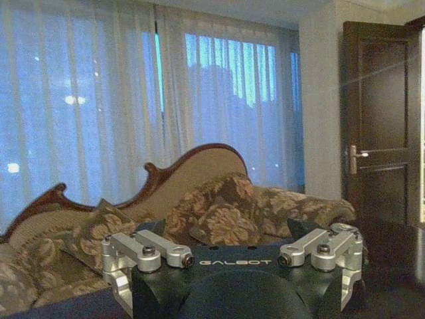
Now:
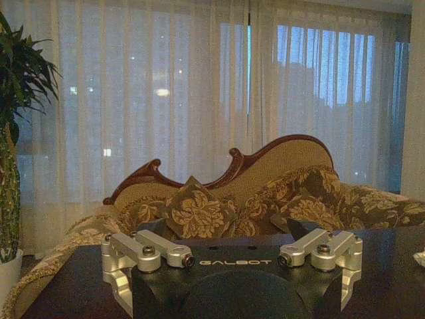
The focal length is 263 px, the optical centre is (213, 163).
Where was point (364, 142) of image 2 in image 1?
[273, 143]
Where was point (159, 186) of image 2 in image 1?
[65, 213]
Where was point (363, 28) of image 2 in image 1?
[263, 40]
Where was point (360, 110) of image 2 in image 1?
[267, 115]
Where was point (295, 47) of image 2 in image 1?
[204, 56]
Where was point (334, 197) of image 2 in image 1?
[248, 201]
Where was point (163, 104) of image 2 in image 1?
[67, 117]
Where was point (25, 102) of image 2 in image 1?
out of view
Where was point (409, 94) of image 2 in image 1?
[303, 100]
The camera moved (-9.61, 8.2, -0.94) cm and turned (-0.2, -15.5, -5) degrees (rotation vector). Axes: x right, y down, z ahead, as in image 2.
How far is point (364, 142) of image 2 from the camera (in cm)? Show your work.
Same point in image 1: (273, 143)
Lens distortion: small
Without the rotation = (273, 143) rotated by (0.2, 15.5, 5) degrees = (357, 149)
Parallax in x = 357 − 364 = -7 px, too small to triangulate
Depth by eye ≈ 280.4 cm
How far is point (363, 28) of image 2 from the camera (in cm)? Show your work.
Same point in image 1: (263, 40)
Lens distortion: small
Without the rotation = (263, 40) rotated by (0.2, 15.5, 5) degrees = (355, 35)
Parallax in x = 355 − 363 = -8 px, too small to triangulate
Depth by eye ≈ 272.2 cm
